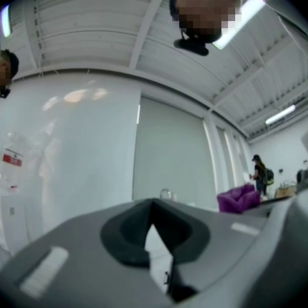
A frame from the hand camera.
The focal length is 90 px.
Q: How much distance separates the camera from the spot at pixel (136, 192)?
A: 0.924 m
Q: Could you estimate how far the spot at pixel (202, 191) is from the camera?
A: 1.269 m
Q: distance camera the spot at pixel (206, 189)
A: 1.309 m
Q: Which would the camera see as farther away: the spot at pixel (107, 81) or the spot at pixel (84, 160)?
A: the spot at pixel (107, 81)
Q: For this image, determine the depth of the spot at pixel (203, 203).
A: 1.213 m
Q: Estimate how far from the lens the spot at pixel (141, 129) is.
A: 1.194 m
